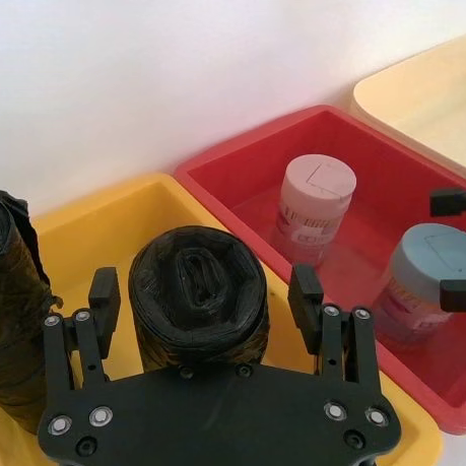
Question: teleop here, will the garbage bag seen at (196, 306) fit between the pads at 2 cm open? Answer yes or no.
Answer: no

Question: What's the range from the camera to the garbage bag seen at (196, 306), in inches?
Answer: That's 5.2 in.

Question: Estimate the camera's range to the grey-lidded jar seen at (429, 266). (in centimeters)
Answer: Close to 23.1 cm.

